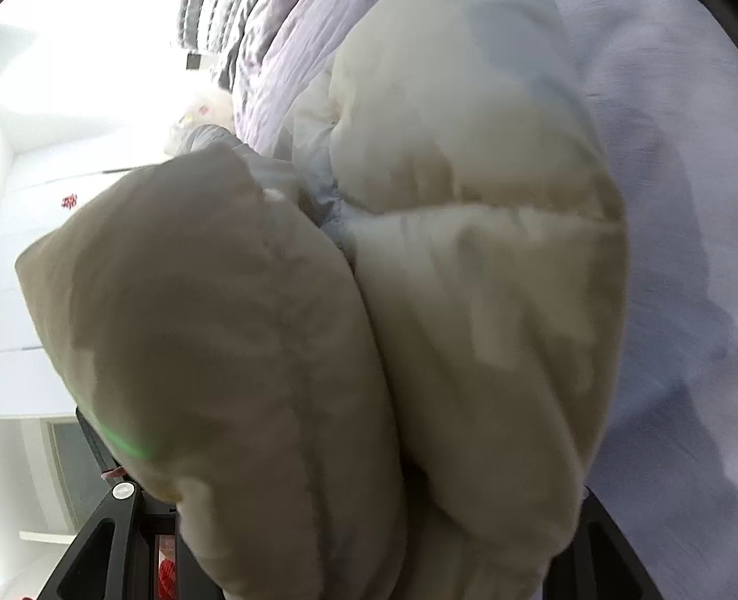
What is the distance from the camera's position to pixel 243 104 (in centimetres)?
93.5

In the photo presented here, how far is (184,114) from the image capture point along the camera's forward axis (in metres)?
1.373

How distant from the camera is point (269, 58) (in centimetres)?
65.5

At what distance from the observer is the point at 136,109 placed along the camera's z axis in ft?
4.572

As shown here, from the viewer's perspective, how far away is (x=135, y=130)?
5.026 feet

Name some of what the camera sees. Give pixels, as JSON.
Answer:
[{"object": "cream puffer jacket", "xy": [462, 298]}]

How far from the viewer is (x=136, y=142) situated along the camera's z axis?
1527mm

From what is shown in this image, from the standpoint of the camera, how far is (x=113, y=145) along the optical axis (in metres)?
1.442

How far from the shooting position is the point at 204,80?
4.641 ft

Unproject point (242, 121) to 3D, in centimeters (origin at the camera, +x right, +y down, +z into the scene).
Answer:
(-43.8, -65.5, 95.0)

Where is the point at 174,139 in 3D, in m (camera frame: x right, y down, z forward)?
(-1.086, -0.951, 1.408)
